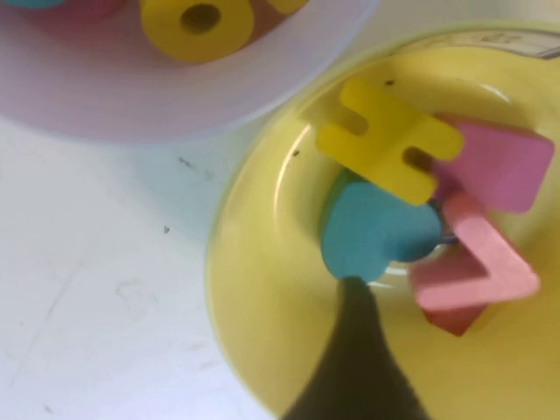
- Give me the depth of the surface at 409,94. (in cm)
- Approximately 15.4 cm
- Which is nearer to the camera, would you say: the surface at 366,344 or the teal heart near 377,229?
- The surface at 366,344
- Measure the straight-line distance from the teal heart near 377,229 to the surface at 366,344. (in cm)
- Approximately 8.1 cm
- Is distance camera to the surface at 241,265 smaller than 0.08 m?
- No
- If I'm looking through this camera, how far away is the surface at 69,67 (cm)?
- Approximately 13.1 cm
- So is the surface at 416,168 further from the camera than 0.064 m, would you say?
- Yes
